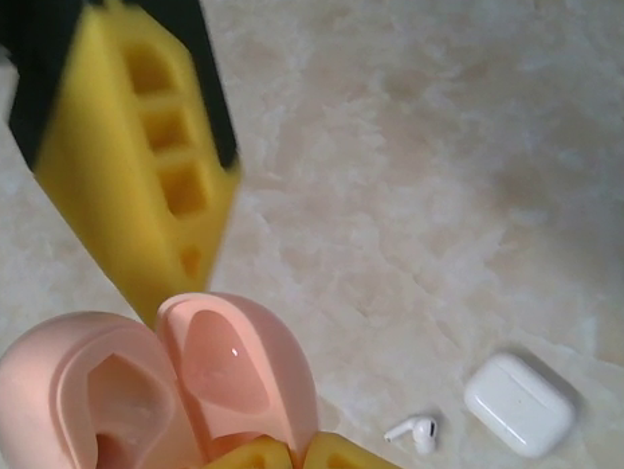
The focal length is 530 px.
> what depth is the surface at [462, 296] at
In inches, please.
approx. 14.3 in
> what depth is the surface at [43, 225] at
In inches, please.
approx. 18.2 in
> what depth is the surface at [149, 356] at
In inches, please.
approx. 3.2 in
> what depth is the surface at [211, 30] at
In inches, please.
approx. 20.9 in
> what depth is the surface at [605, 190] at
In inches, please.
approx. 14.8 in
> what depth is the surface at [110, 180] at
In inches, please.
approx. 4.1 in
